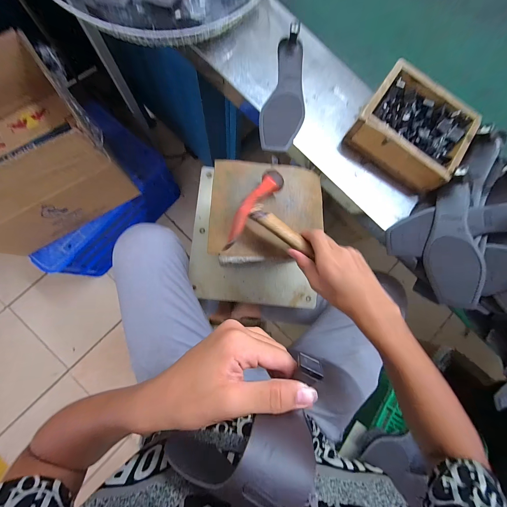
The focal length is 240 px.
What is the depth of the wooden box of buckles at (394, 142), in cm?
42.2
